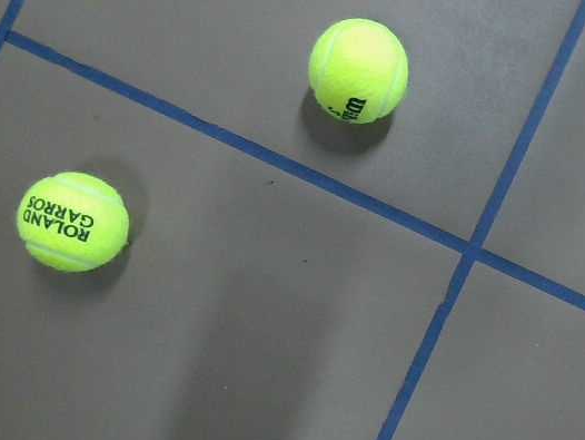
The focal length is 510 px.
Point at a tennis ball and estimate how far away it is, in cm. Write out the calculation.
Pixel: (357, 60)
Opposite edges: (308, 71), (407, 71)
Apparent span = 407 - 308 = 99 px
Physical span ≈ 6.6 cm
Depth = focal length · physical span / apparent span = 510 · 6.6 / 99 = 34.0 cm
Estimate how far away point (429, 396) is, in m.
0.382
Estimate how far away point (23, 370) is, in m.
0.391
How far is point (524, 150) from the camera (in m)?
0.386
